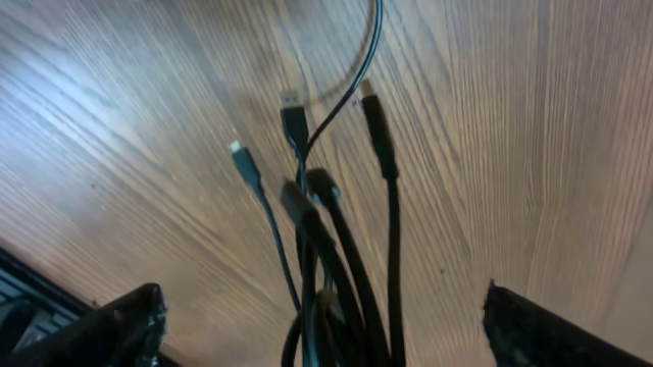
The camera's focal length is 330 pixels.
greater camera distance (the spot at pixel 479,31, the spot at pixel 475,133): the spot at pixel 475,133
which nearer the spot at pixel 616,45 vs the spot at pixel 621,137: the spot at pixel 616,45
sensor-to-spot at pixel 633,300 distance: 0.576 m
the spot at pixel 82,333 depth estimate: 0.065 m
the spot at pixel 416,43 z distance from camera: 0.284 m
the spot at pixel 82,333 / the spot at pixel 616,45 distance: 0.438 m
